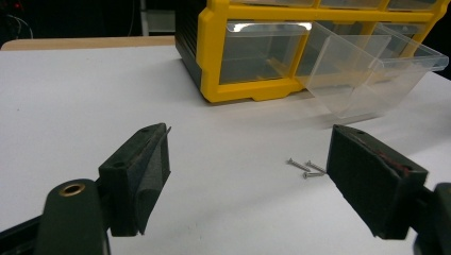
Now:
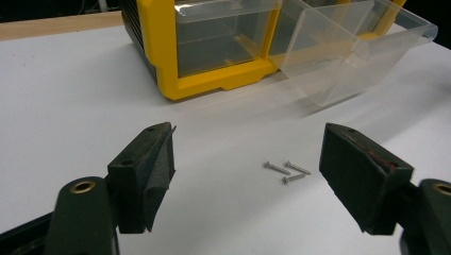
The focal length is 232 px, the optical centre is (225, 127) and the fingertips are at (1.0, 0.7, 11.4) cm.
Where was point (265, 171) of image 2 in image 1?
[287, 167]
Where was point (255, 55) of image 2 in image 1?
[284, 74]
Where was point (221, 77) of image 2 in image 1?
[254, 87]
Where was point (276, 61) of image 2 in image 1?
[301, 80]
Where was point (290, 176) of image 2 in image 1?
[311, 172]
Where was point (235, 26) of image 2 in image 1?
[267, 51]
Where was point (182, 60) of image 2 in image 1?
[224, 69]
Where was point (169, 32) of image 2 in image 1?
[219, 43]
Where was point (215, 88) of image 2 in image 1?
[247, 98]
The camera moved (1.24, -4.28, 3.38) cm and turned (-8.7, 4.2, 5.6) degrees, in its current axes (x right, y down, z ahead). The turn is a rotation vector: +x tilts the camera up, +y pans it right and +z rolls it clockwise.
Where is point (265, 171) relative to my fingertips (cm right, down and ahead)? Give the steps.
In image 1: (287, 167)
Lens distortion: small
Without the rotation = (287, 167) rotated by (8.7, -4.2, -5.6) degrees = (270, 126)
Parallax in y = 126 − 171 = -45 px
Pixels from centre = 126 − 127 = -1 px
Depth = (focal length × move down − pixels from centre × move ahead) / parallax = (232 × (-4.28) − (-1) × 3.38) / (-45) = (-992.96 − (-3.38)) / (-45) = -989.58 / (-45) = 22.0 cm
Right of the camera = (x − centre x) × depth / focal length = (265 − 225) × 22.0 / 232 = 3.8 cm
Down from the camera = (y − centre y) × depth / focal length = (171 − 127) × 22.0 / 232 = 4.2 cm
From the fingertips = (right, down, depth) − fingertips = (3.8, 4.2, 22.0) − (1.0, 0.7, 11.4) = (2.8, 3.5, 10.6) cm
If I closed now, would that point be between the fingertips? no
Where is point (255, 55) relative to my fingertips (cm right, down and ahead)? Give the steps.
In image 1: (284, 74)
Lens distortion: small
Without the rotation = (284, 74) rotated by (8.7, -4.2, -5.6) degrees = (261, 31)
Parallax in y = 31 − 55 = -24 px
Pixels from centre = 31 − 127 = -96 px
Depth = (focal length × move down − pixels from centre × move ahead) / parallax = (232 × (-4.28) − (-96) × 3.38) / (-24) = (-992.96 − (-324.48)) / (-24) = -668.48 / (-24) = 27.9 cm
Right of the camera = (x − centre x) × depth / focal length = (255 − 225) × 27.9 / 232 = 3.6 cm
Down from the camera = (y − centre y) × depth / focal length = (55 − 127) × 27.9 / 232 = -8.7 cm
From the fingertips = (right, down, depth) − fingertips = (3.6, -8.7, 27.9) − (1.0, 0.7, 11.4) = (2.6, -9.4, 16.5) cm
If I closed now, would that point be between the fingertips? no
